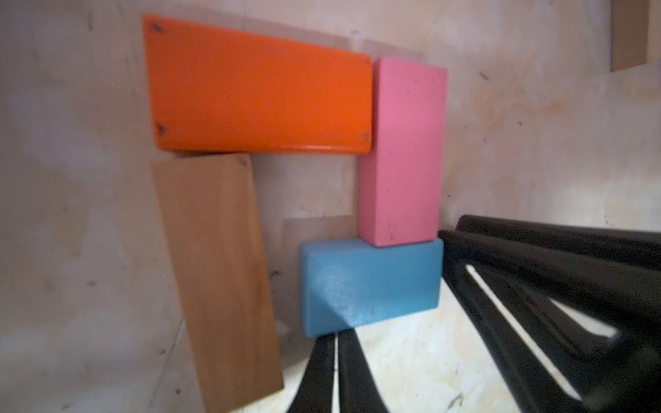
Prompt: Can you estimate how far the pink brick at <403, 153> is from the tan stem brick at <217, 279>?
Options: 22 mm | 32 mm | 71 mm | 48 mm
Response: 71 mm

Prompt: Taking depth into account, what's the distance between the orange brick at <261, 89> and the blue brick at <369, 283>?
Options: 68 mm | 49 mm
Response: 68 mm

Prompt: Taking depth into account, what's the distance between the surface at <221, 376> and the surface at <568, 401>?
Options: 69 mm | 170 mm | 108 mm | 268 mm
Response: 108 mm

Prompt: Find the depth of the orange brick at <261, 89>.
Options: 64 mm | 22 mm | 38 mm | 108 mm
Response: 64 mm

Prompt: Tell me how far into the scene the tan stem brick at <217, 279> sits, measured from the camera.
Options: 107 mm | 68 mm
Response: 68 mm

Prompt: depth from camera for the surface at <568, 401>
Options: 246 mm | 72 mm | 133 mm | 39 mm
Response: 72 mm

